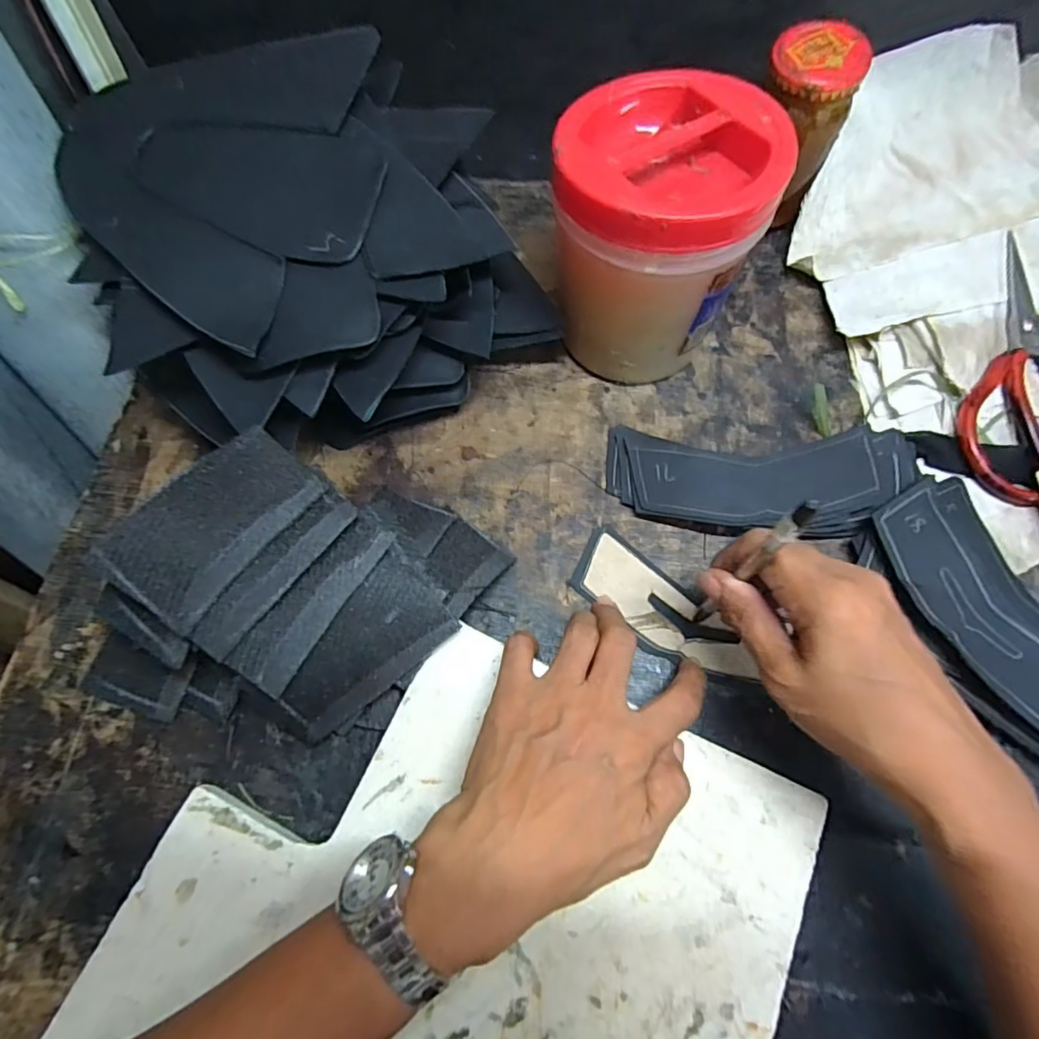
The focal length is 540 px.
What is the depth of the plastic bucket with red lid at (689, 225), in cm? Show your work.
Edges: (661, 69), (661, 380)
Physical size: about 19.4 cm
Size in pixels = 380 - 69 = 311 px
Distance from the camera = focal length * physical size / size in pixels = 540 * 19.4 / 311 = 33.7 cm
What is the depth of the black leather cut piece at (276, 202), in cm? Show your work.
Edges: (135, 170), (375, 207)
Physical size: about 14.7 cm
Size in pixels = sqrt((375 - 135)^2 + (207 - 170)^2) = 243 px
Distance from the camera = focal length * physical size / size in pixels = 540 * 14.7 / 243 = 32.7 cm
